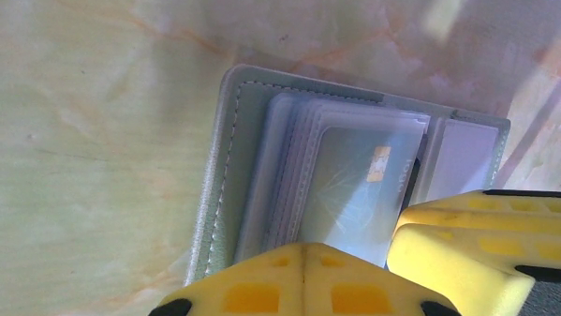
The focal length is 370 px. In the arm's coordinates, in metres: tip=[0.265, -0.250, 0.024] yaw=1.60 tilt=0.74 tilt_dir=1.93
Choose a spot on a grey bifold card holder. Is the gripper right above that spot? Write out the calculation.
Grey bifold card holder: pixel (317, 161)
Spot straight below the gripper: (302, 238)
Error right in the picture ≈ 0.004 m
Error up in the picture ≈ 0.021 m
Picture right, in the arm's axes = (cos(yaw), sin(yaw)) = (cos(1.60), sin(1.60)) = (-0.029, 1.000)
Picture up, in the arm's axes = (-sin(yaw), cos(yaw)) = (-1.000, -0.029)
Move = error right × picture right + error up × picture up = 0.004 × (-0.029, 1.000) + 0.021 × (-1.000, -0.029) = (-0.021, 0.003) m
Goal = tip + move = (0.265, -0.250) + (-0.021, 0.003) = (0.244, -0.247) m
Length of the move = √((-0.021)² + 0.003²) = 0.021 m
Lined up (within 0.02 m)? 0.021 ≥ 0.02, so no
